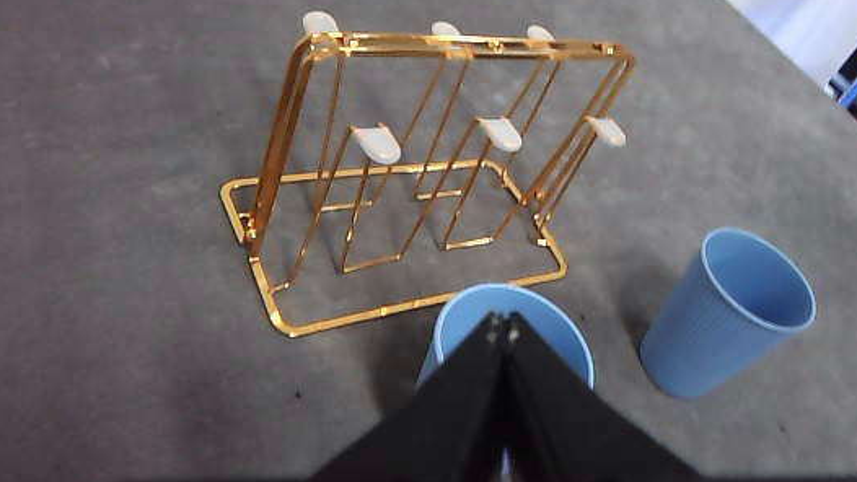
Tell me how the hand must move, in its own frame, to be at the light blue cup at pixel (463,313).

Left by 2.1 centimetres / down by 12.2 centimetres / forward by 22.8 centimetres.

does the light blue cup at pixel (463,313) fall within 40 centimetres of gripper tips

Yes.

